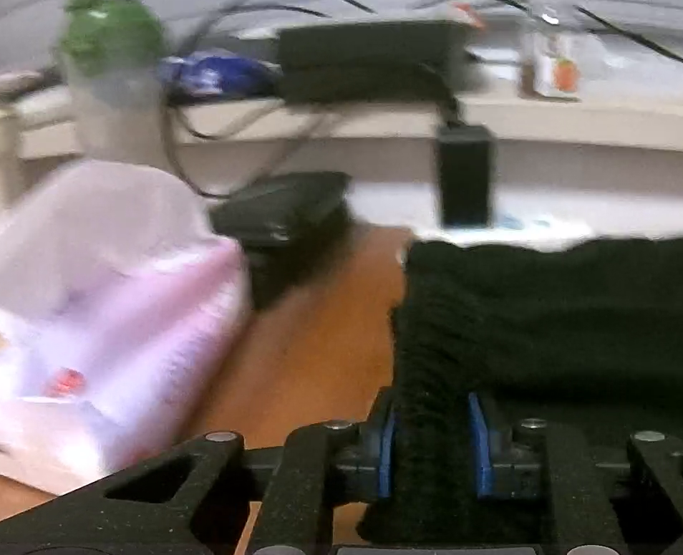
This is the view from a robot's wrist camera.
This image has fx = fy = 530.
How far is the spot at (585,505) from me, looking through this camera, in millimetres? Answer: The camera is 67 mm from the spot at (585,505).
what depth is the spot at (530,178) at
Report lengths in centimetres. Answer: Maybe 40.9 cm.
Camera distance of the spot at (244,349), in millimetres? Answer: Roughly 294 mm.
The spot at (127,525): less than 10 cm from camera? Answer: Yes.
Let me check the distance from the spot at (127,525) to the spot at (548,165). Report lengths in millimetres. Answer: Just about 407 mm.
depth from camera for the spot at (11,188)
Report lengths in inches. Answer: Roughly 15.1 in from the viewpoint.
